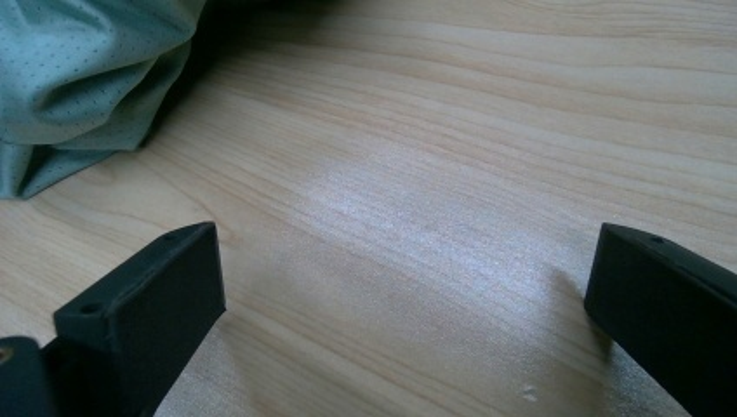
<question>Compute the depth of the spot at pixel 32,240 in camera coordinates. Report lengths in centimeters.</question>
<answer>about 11.4 cm</answer>
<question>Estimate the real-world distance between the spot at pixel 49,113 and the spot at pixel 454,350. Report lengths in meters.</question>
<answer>about 0.122 m</answer>
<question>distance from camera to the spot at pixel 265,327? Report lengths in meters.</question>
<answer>about 0.099 m</answer>
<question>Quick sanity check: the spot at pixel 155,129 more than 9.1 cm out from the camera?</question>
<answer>yes</answer>
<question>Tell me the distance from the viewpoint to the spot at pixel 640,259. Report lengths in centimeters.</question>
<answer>about 6.9 cm</answer>
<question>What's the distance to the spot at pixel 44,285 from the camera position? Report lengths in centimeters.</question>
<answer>about 10.7 cm</answer>
